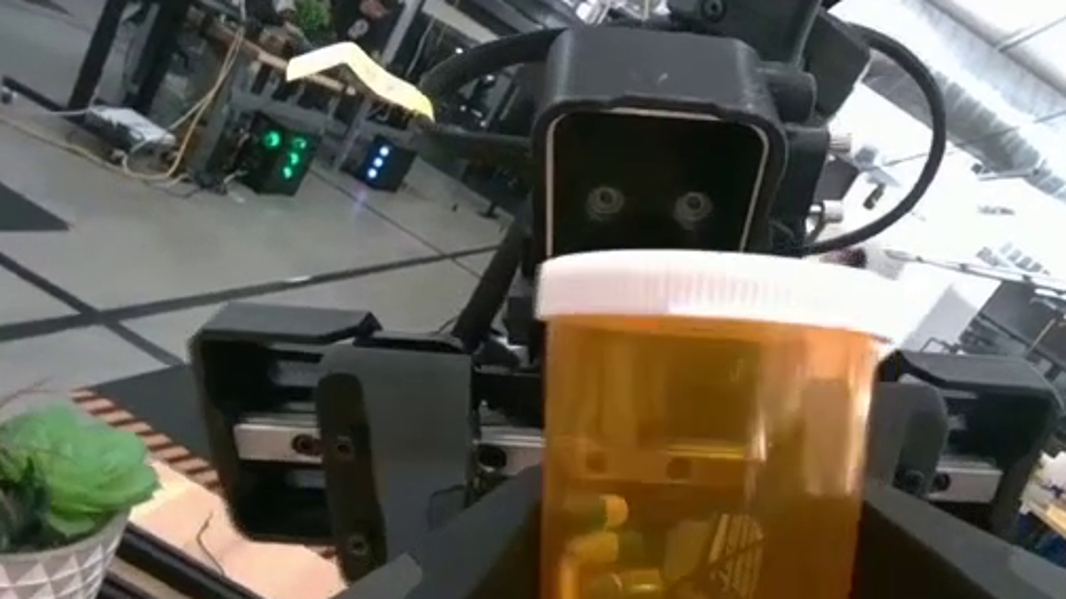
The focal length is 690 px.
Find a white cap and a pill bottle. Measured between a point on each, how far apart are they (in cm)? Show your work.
White cap: at (617, 281), depth ≈ 7.8 cm
Pill bottle: at (716, 349), depth ≈ 7.7 cm
Offset in the image plane ≈ 1.4 cm
Depth offset = 7.8 - 7.7 = 0.1 cm
Straight-line distance = √(offset in the image plane² + depth offset²) = √(1.4² + 0.1²) = 1.4 cm
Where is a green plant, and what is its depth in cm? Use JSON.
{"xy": [49, 471], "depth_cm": 40.3}
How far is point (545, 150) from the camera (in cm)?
14.0
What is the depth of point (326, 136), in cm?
486.2
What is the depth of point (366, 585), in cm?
6.7
